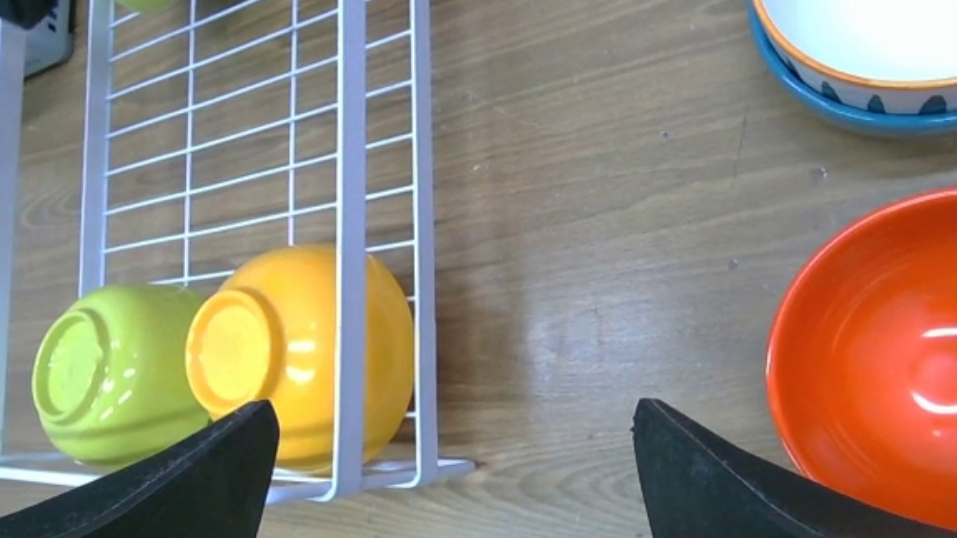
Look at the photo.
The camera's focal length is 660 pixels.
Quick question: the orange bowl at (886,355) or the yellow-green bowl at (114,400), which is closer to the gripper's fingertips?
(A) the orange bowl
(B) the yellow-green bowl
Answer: A
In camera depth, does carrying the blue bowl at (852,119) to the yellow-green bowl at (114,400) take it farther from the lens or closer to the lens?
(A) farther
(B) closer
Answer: A
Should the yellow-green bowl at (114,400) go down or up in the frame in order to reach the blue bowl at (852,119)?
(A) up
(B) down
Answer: A
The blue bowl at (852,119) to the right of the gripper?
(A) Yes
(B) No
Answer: A
